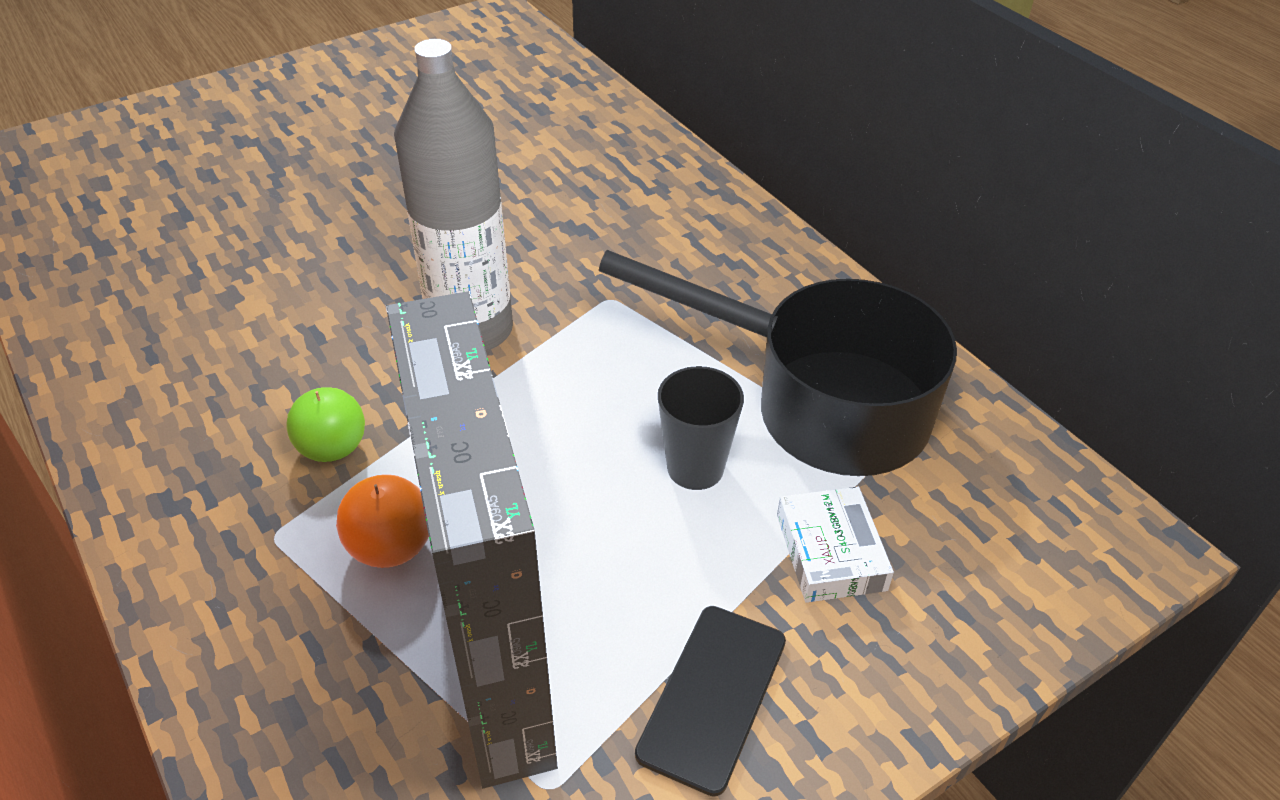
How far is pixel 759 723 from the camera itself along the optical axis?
818 mm

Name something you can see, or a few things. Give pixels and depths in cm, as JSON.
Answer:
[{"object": "phone", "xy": [711, 700], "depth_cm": 82.1}]

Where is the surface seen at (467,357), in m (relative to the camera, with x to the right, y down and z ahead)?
(-0.108, -0.027, 0.679)

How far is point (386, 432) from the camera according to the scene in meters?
1.022

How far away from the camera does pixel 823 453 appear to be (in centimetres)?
97.6

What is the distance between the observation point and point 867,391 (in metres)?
1.059

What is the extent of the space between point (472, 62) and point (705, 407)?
30.56 inches

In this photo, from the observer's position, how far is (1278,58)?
320.1 cm

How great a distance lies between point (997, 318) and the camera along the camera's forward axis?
1212 mm

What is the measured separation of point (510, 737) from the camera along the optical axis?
29.02 inches

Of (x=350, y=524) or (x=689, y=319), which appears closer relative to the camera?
(x=350, y=524)

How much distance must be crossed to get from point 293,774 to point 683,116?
1118mm

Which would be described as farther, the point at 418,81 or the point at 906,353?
the point at 906,353

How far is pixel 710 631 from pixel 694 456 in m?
0.153

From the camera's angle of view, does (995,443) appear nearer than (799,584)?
No

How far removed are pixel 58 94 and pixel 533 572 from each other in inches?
117.62

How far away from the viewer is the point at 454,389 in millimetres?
659

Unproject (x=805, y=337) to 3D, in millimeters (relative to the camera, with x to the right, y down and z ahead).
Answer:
(164, -62, 1074)
